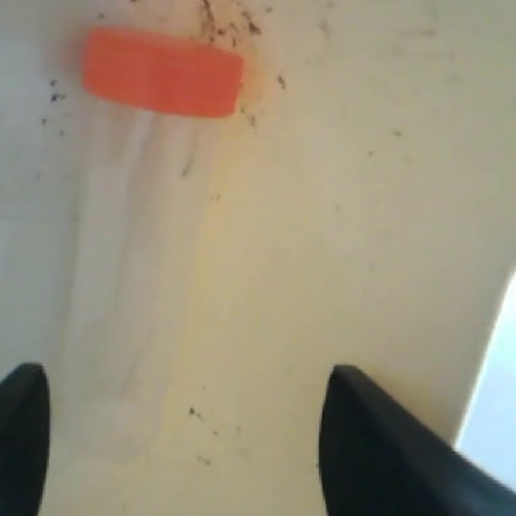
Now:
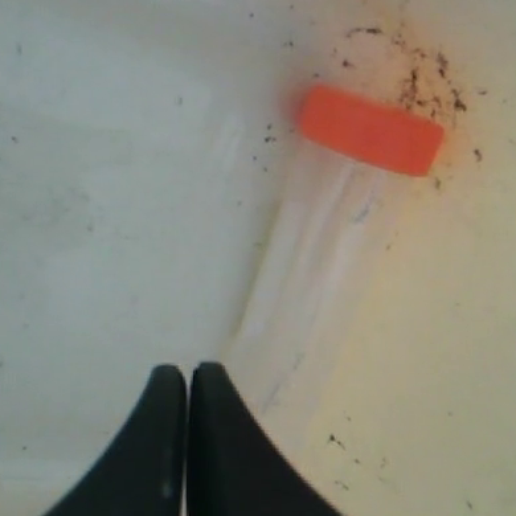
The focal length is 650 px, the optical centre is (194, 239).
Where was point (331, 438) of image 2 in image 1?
[191, 411]
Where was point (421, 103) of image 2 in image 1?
[221, 33]
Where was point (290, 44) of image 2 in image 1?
out of view
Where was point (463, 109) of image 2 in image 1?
[258, 32]
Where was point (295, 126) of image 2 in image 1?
[86, 77]
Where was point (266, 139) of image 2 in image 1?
[53, 98]
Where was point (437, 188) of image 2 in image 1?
[252, 125]
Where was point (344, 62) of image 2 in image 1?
out of view
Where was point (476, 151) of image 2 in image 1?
[280, 78]
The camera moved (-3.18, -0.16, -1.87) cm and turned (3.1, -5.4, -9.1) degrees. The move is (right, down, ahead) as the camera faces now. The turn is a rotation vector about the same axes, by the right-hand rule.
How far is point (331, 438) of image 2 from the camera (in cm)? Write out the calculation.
In image 1: (191, 411)
Lens distortion: small
Without the rotation = (191, 411) rotated by (-3.1, 5.4, 9.1) degrees = (222, 452)
Shift in x = 222 - 331 = -109 px
Pixels from centre = 222 - 194 = 28 px
Depth = (focal length * move right - pixels from centre * move ahead) / shift = (650 * (-3.18) - 28 * (-1.87)) / (-109) = (-2067 - (-52.36)) / (-109) = -2014.64 / (-109) = 18.5 cm
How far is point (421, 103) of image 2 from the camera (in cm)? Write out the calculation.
In image 1: (221, 33)
Lens distortion: small
Without the rotation = (221, 33) rotated by (-3.1, 5.4, 9.1) degrees = (311, 81)
Shift in x = 311 - 421 = -110 px
Pixels from centre = 311 - 194 = 117 px
Depth = (focal length * move right - pixels from centre * move ahead) / shift = (650 * (-3.18) - 117 * (-1.87)) / (-110) = (-2067 - (-218.79)) / (-110) = -1848.21 / (-110) = 16.8 cm
